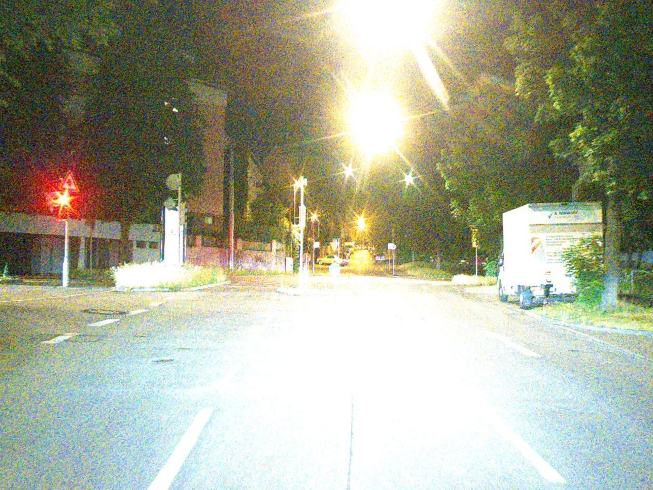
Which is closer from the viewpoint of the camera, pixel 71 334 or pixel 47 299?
pixel 71 334

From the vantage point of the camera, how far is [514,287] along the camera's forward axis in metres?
28.2

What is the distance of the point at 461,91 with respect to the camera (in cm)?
3491

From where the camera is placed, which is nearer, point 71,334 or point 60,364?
point 60,364

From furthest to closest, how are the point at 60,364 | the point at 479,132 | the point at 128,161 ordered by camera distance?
the point at 128,161, the point at 479,132, the point at 60,364

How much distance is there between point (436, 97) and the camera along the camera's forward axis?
3699 cm

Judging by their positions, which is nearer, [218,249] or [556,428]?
[556,428]

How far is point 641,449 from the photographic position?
6603mm

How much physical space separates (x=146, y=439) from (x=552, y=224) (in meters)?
18.6

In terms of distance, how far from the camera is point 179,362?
452 inches

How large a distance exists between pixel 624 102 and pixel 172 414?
1385 cm

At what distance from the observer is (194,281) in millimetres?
31686

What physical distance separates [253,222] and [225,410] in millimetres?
67969

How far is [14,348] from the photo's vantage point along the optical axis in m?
12.7

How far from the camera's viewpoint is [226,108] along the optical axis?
66283 mm

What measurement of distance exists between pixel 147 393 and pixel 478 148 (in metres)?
28.1

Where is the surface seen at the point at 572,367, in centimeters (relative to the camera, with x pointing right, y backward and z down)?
(352, -1152, 167)

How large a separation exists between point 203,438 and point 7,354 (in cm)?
628

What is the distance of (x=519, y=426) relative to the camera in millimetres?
7392

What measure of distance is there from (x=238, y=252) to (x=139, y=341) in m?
48.5

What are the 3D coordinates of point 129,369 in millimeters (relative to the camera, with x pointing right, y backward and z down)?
(-2532, -10745, 1538)

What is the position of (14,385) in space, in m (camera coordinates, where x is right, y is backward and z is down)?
(-3.43, -9.26, 1.48)

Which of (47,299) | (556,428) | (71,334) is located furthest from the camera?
(47,299)
